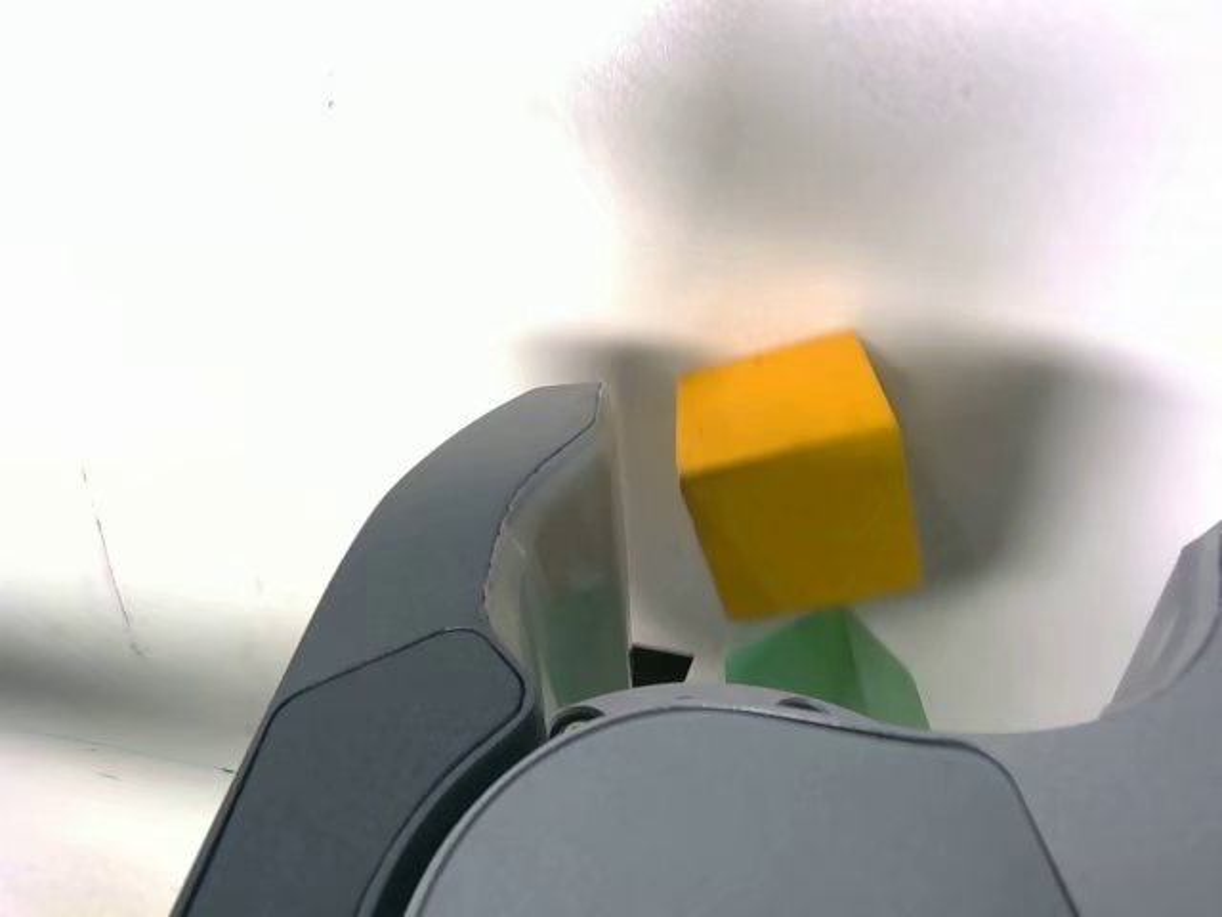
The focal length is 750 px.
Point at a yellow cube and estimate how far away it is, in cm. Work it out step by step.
Position in the image: (797, 472)
Endpoints: (688, 508), (904, 452)
Apparent size = sqrt((904 - 688)^2 + (508 - 452)^2) = 223 px
Physical size ≈ 3.8 cm
Distance = focal length * physical size / apparent size = 750 * 3.8 / 223 = 12.8 cm
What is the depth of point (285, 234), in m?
0.159
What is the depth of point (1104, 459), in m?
0.172
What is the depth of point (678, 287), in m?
0.158
